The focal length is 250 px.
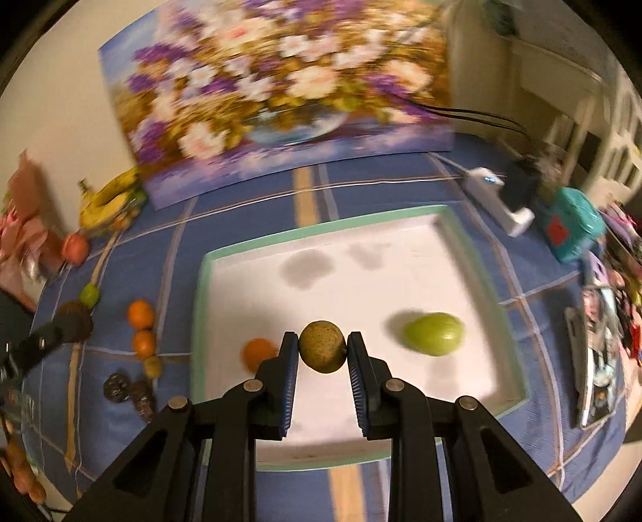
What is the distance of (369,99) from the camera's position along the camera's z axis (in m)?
0.313

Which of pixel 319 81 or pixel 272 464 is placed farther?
pixel 319 81

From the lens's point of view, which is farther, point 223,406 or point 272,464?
point 272,464

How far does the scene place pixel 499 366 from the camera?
0.179m

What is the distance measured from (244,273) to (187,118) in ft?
0.945

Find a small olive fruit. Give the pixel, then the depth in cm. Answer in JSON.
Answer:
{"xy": [152, 366], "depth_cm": 21.9}

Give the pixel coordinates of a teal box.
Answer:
(573, 226)

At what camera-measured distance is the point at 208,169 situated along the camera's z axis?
0.371 meters

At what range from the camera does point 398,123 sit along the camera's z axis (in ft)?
1.118

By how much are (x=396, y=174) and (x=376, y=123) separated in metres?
0.096

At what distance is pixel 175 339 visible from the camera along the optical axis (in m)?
0.251

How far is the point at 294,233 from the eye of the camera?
0.880 ft

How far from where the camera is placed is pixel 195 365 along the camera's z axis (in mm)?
202

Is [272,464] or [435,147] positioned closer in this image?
[272,464]

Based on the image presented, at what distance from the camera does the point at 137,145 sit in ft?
1.014

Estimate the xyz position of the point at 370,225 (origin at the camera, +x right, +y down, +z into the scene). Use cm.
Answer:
(5.8, -5.7, 27.2)

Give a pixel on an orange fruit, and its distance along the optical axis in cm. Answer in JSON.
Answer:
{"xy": [257, 353], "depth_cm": 19.6}

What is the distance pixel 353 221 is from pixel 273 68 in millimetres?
272

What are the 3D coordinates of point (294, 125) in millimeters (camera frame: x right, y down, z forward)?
(-40, -239, 339)

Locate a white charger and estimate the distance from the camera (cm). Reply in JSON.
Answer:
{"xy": [495, 198], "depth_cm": 26.6}

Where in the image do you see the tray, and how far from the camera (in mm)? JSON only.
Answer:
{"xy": [321, 237], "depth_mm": 277}

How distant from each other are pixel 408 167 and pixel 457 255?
19.1cm

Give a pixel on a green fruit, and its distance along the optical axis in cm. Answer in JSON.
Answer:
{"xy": [435, 333], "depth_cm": 17.9}
